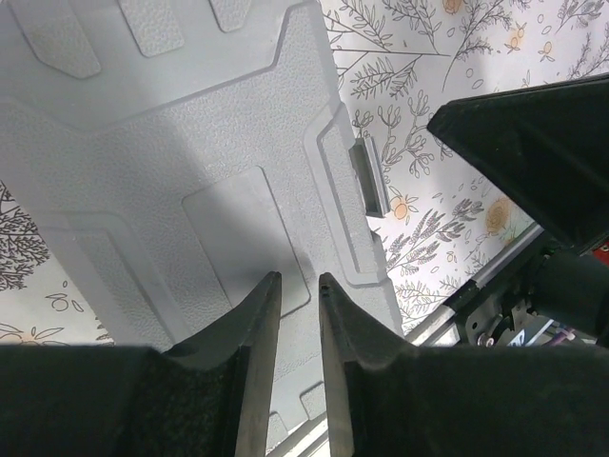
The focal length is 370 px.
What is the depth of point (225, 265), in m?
0.141
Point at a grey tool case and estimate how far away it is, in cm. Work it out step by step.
Position in the image: (176, 135)
Endpoints: (49, 246), (352, 167)
Size in pixels = sqrt((352 - 49)^2 + (246 - 167)^2) = 313 px
Real size: about 11.1 cm
Distance = focal length * real size / size in pixels = 370 * 11.1 / 313 = 13.1 cm
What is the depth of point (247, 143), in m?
0.131
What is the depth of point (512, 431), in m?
0.030
